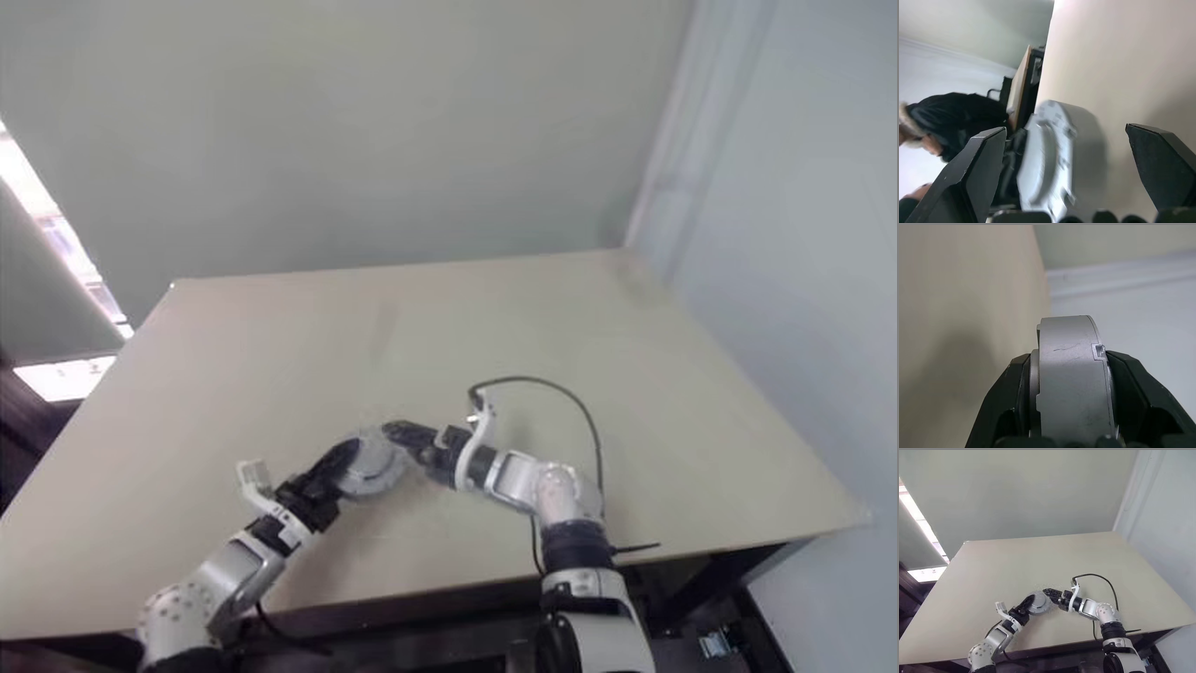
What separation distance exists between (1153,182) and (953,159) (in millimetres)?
83

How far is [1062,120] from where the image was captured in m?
0.11

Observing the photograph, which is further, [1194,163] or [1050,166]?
[1050,166]

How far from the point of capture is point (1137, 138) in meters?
0.09

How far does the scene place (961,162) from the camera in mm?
63

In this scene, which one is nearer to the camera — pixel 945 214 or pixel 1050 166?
pixel 945 214

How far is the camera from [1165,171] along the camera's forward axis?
0.07 m

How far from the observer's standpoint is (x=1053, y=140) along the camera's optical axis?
11.2cm

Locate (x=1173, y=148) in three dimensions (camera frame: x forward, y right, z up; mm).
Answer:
(68, 49, -14)

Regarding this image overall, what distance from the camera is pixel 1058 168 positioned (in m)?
0.11

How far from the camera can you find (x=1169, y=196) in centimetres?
7.0

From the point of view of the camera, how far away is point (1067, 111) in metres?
0.13

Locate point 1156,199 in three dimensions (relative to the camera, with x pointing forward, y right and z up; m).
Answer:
(0.078, 0.048, -0.038)

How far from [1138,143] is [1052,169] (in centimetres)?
4.9

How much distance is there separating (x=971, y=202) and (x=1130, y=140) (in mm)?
83

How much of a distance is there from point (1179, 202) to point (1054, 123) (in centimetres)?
7.2

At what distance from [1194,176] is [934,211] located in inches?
3.13

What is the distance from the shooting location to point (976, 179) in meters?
0.06

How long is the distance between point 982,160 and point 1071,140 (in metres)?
0.05

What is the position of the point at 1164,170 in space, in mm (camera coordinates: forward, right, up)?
(72, 47, -24)
